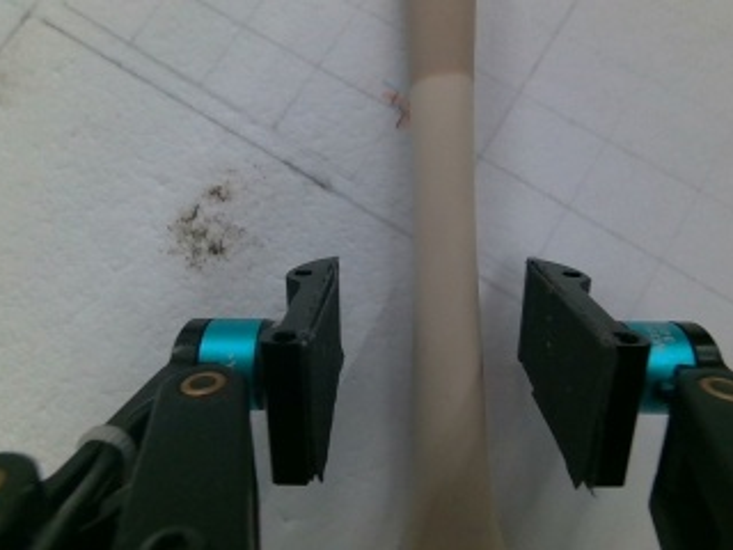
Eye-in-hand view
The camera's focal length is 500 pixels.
Straight-line distance, the surface at (69, 134) to the surface at (720, 305) in cm? -> Approximately 16.2 centimetres.
What distance separates the surface at (218, 324) from the camera in cm? -> Approximately 8.2 centimetres.
Seen from the camera, which is farther off, the surface at (129, 205) or the surface at (544, 319)? -> The surface at (129, 205).
The surface at (720, 305) — depth in cm? -> Approximately 10.8 centimetres.
How far away from the viewer does the surface at (388, 90) sit in cm? -> Approximately 12.3 centimetres.
Say the depth of the surface at (248, 166). Measure in cm. -> Approximately 12.2 centimetres.
